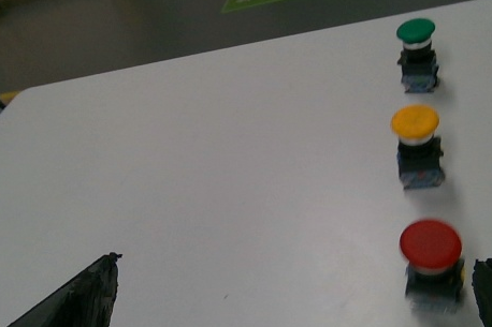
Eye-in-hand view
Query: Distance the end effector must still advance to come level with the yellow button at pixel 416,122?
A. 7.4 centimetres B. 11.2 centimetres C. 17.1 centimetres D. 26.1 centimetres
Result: D
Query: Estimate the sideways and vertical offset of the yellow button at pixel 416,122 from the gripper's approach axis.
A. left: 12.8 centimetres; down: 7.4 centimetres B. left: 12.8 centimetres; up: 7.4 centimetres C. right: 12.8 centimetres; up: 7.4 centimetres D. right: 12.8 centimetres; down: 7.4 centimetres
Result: D
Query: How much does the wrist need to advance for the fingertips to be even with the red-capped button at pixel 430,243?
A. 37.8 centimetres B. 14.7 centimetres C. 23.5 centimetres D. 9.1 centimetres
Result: B
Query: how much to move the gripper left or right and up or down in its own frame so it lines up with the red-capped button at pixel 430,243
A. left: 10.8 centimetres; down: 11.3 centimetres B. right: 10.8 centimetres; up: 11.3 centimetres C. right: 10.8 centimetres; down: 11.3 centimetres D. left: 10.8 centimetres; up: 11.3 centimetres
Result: C
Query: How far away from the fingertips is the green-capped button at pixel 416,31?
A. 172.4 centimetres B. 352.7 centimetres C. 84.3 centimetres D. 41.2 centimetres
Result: D
